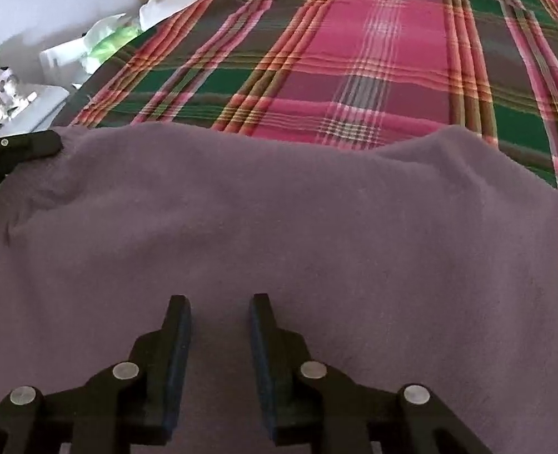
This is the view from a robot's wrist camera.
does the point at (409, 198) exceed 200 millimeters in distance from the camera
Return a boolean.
false
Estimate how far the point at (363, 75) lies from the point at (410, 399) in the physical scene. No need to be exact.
203 millimeters
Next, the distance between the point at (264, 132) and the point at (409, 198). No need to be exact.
102 millimeters
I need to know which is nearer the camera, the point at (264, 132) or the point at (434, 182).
the point at (434, 182)
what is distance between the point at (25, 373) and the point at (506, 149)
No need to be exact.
273 millimeters
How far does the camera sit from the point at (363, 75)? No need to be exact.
212 millimeters
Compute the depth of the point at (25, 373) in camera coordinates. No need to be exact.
119 millimeters
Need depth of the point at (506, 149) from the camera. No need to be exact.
157 millimeters
